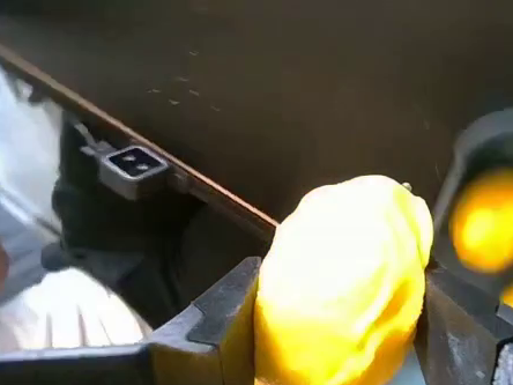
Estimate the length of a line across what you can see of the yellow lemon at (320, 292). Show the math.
Real span ≈ 3.9 cm
Opposite edges: (257, 282), (422, 308)
Span in pixels = sqrt((422 - 257)^2 + (308 - 282)^2) = 167 px
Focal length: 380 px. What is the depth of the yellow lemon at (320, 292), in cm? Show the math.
Distance from the camera = focal length * real span / span in pixels = 380 * 3.9 / 167 = 8.9 cm
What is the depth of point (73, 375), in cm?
3.5
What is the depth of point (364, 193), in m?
0.099
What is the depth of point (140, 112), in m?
0.381
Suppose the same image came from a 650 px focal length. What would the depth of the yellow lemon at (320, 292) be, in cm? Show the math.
Distance from the camera = focal length * real span / span in pixels = 650 * 3.9 / 167 = 15.2 cm
